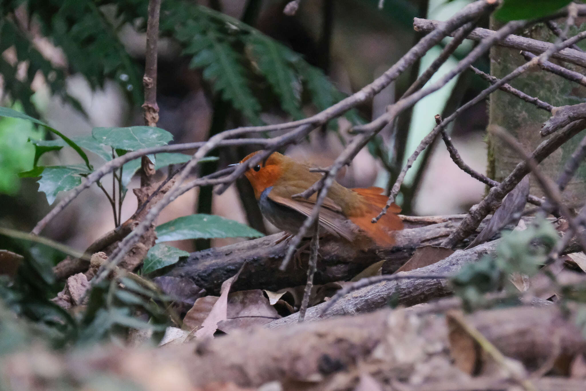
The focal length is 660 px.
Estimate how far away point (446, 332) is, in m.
0.482
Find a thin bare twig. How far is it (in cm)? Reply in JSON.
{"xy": [126, 159], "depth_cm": 51.8}
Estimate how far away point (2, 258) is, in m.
0.619
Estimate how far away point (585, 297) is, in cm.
48.7
